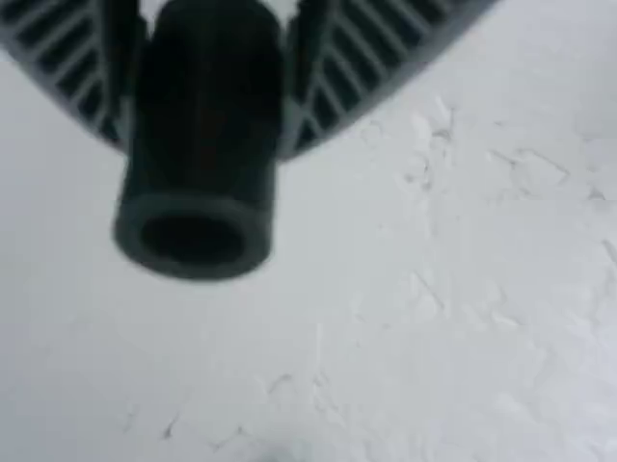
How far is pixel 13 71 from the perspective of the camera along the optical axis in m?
0.22

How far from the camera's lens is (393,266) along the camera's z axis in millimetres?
232

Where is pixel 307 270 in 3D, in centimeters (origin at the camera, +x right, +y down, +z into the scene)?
(0.2, 2.5, 22.9)

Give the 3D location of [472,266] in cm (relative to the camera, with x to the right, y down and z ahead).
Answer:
(9.1, 2.2, 23.5)

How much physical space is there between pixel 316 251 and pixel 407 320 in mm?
61

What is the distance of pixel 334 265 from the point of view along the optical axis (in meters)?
0.23

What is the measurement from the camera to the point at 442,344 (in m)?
0.23

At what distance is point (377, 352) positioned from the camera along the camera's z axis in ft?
0.76

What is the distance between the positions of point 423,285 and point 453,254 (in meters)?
0.02

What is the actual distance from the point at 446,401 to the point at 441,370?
0.02 m

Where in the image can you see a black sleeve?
(198, 184)

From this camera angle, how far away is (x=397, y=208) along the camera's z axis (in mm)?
232

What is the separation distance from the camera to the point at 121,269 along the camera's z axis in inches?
8.76

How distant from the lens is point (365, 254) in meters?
0.23
